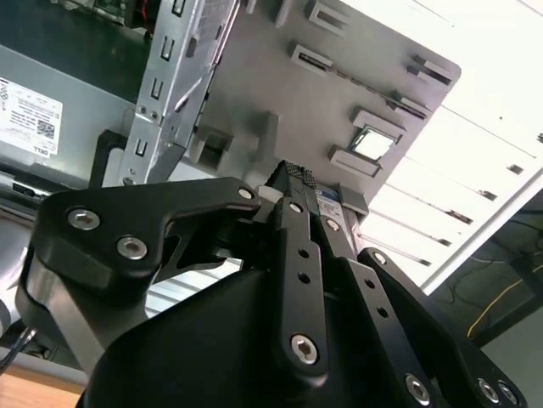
How far away does point column 496, row 181 sit from the point where this was shot?
(A) 39 centimeters
(B) 24 centimeters
(C) 15 centimeters
(D) 64 centimeters
Answer: A
Depth to point column 478, row 310, please.
(A) 163 centimeters
(B) 19 centimeters
(C) 39 centimeters
(D) 80 centimeters
Answer: A
Depth reading at point column 113, row 219?
(A) 1 centimeter
(B) 8 centimeters
(C) 2 centimeters
(D) 4 centimeters
Answer: B
How do point column 255, row 373 and point column 325, row 141 compare, which is closer to the camera?
(A) point column 325, row 141
(B) point column 255, row 373
Answer: B
In this image, which is closer: point column 164, row 181 or point column 223, row 313?
(A) point column 164, row 181
(B) point column 223, row 313
Answer: B
